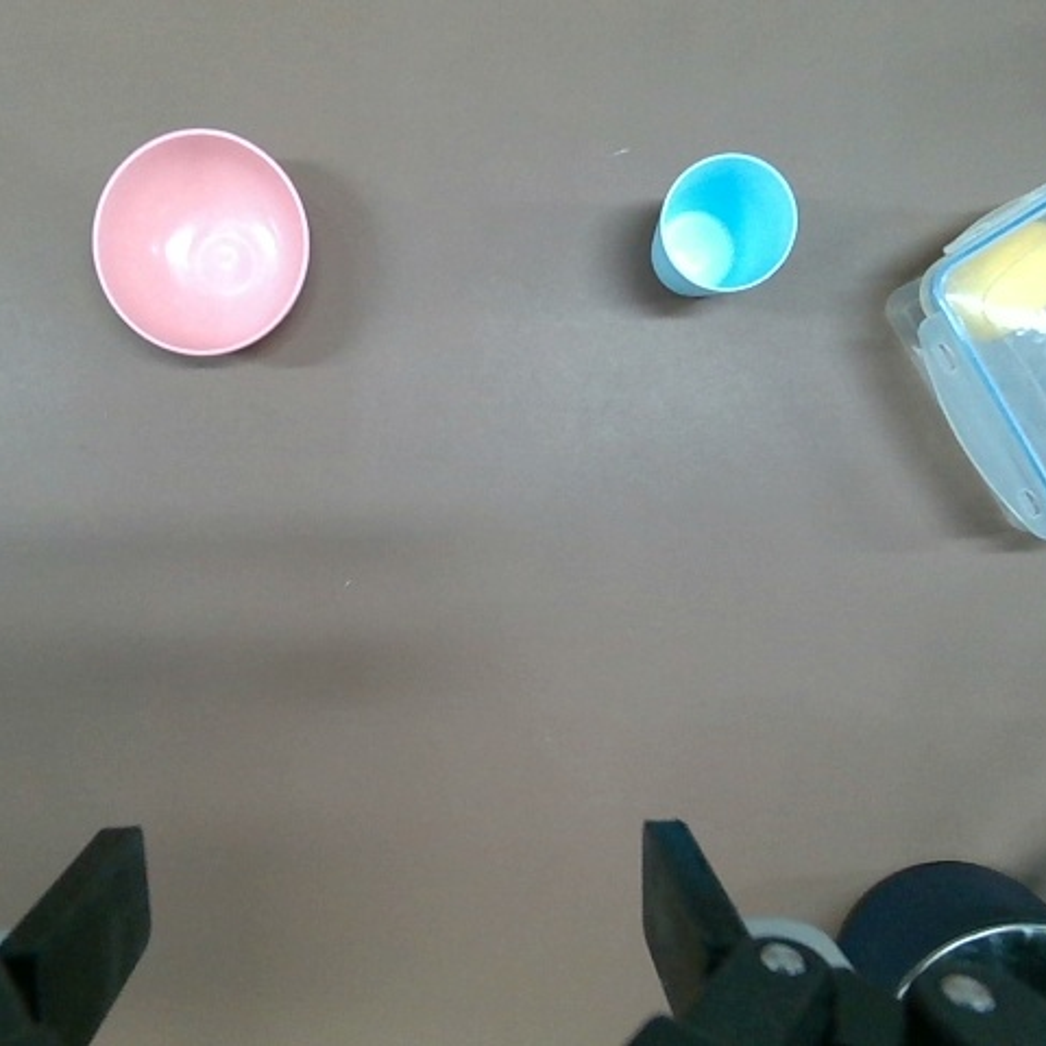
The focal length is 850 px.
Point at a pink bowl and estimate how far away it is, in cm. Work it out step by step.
Pixel: (199, 238)
Opposite edges: (200, 129), (200, 354)
Size in pixels = 354 - 129 = 225 px
True size ~ 13.6 cm
Distance from the camera = focal length * true size / size in pixels = 850 * 13.6 / 225 = 51.4 cm
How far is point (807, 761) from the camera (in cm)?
58.6
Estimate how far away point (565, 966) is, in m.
0.613
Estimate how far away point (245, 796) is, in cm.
60.6
